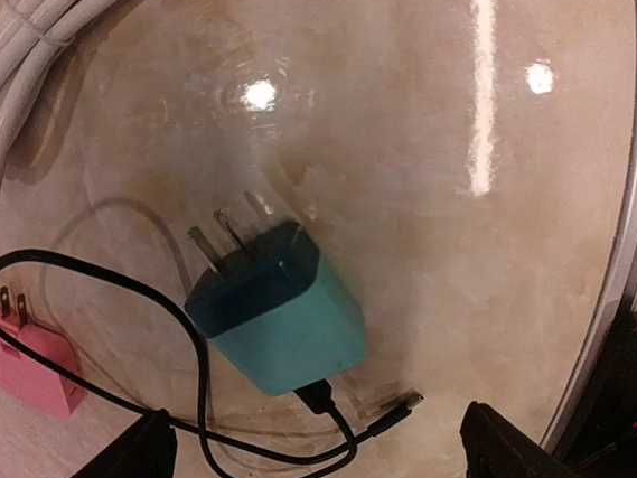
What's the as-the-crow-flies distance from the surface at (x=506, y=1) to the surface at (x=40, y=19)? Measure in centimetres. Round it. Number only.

13

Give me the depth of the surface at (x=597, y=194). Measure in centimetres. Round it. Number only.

11

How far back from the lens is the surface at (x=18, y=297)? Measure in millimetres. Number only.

153

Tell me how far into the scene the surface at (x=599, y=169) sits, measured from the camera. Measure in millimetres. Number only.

108

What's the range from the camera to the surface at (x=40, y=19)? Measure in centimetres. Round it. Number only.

8

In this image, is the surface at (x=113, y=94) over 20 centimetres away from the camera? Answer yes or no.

no

